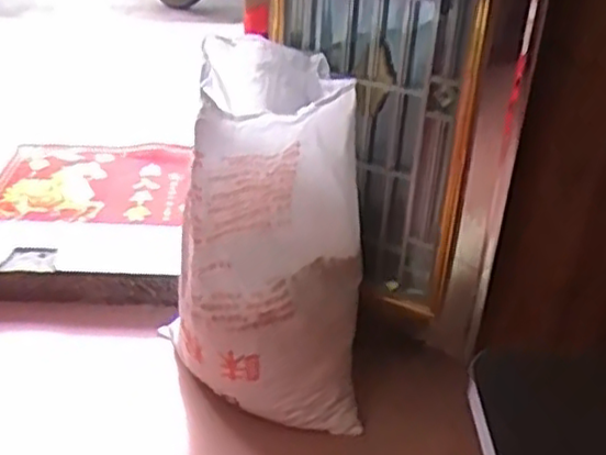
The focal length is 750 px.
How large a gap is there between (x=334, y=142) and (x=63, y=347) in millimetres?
899

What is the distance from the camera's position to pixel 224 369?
1.32 m

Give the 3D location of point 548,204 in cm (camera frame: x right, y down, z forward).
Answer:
(41.9, -3.8, 130.8)

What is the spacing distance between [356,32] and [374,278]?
45.4 cm

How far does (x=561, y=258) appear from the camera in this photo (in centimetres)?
139.4

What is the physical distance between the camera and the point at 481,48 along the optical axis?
118.2 cm

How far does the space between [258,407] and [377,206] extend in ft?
1.39

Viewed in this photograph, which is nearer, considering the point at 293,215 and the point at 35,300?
the point at 293,215

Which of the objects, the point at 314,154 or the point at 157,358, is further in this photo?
the point at 157,358

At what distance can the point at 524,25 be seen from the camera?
113.7 cm

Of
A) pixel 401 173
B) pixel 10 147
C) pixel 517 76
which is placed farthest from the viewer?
pixel 10 147

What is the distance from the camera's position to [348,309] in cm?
135.3

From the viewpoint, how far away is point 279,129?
1052mm

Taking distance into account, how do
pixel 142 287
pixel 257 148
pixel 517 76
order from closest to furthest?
1. pixel 257 148
2. pixel 517 76
3. pixel 142 287

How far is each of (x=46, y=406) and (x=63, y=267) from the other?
1.090 ft

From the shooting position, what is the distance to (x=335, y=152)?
1.15 meters

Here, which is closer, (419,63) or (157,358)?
(419,63)

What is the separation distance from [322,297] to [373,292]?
0.19 m

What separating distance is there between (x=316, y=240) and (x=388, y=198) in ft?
0.66

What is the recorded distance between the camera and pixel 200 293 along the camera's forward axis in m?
1.24

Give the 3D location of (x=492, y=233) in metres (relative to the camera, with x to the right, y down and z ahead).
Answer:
(0.327, 0.011, 1.320)

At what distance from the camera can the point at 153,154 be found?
7.305ft

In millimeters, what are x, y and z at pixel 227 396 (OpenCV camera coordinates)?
(-135, 303, 1347)
